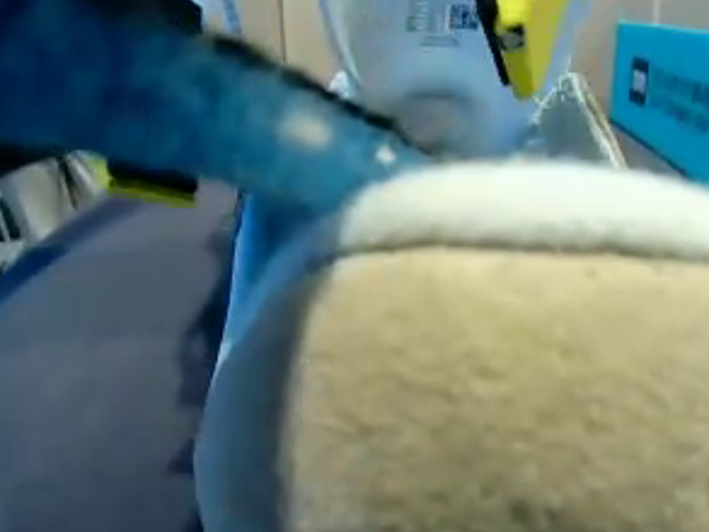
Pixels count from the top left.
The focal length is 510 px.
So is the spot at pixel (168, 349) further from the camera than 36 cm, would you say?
no

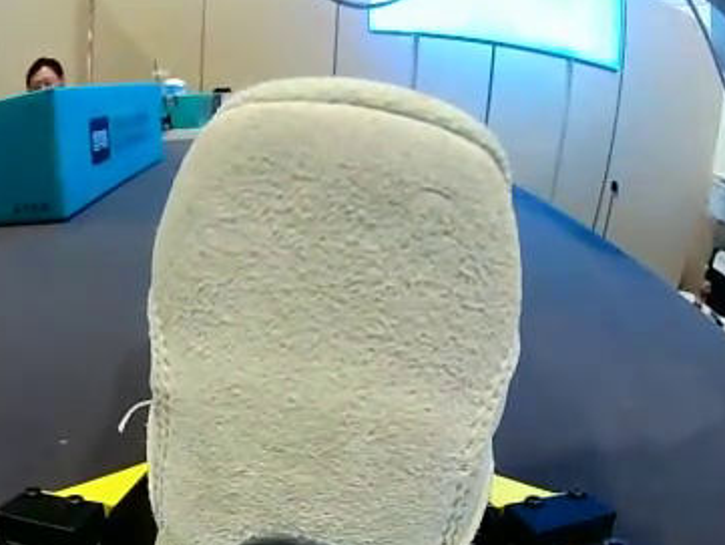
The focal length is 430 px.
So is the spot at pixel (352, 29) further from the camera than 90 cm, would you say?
yes

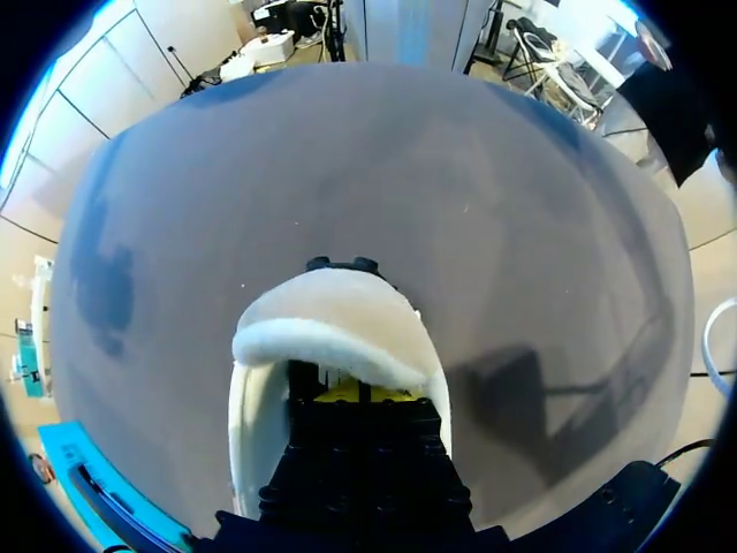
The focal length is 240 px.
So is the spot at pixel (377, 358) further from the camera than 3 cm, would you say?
yes

